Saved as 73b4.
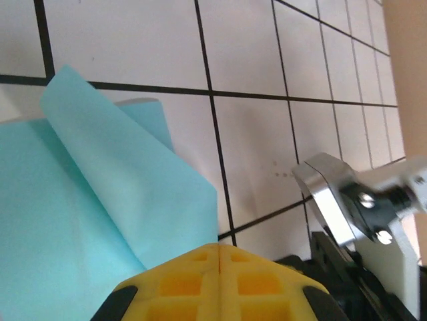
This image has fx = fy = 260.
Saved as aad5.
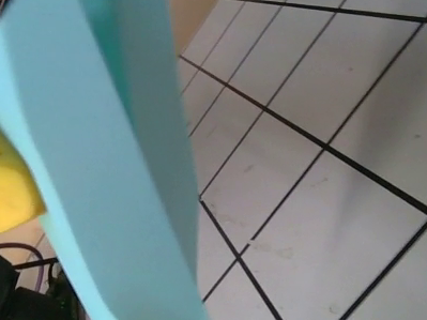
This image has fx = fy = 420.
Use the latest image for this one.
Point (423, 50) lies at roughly 27.0 centimetres from the camera.
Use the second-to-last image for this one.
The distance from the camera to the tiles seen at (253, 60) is 22.4 centimetres.
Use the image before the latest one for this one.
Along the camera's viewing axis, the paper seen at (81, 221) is 12.4 centimetres out.
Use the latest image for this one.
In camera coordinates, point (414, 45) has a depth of 27.9 centimetres.
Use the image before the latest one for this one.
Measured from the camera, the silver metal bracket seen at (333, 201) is 12.8 centimetres away.
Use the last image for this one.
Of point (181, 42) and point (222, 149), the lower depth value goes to point (222, 149).
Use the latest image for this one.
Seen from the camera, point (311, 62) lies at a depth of 36.1 centimetres.
